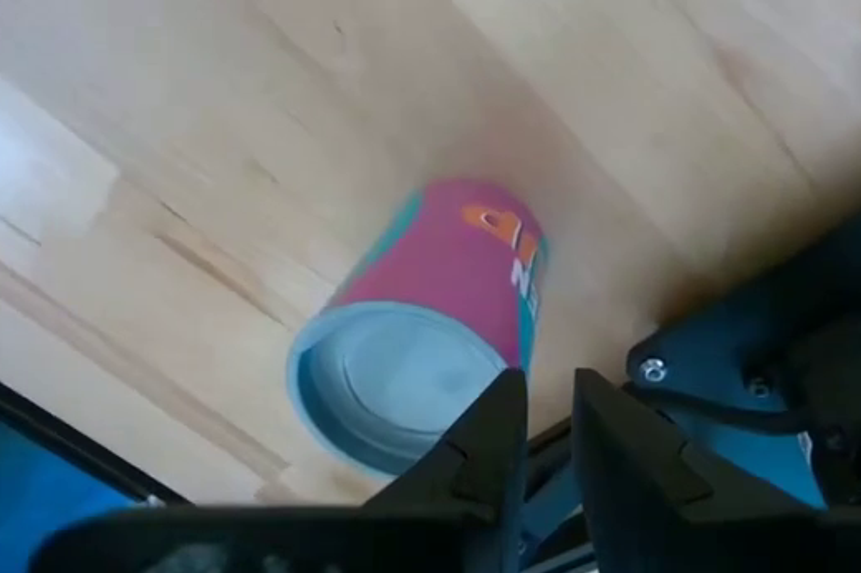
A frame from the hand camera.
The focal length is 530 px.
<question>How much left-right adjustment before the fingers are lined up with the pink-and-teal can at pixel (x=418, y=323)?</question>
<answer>left 3.1 centimeters</answer>
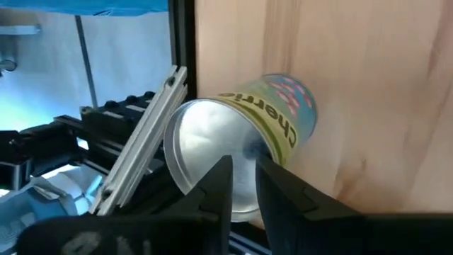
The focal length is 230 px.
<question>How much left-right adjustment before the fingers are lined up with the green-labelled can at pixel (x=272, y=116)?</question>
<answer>right 1.2 centimeters</answer>
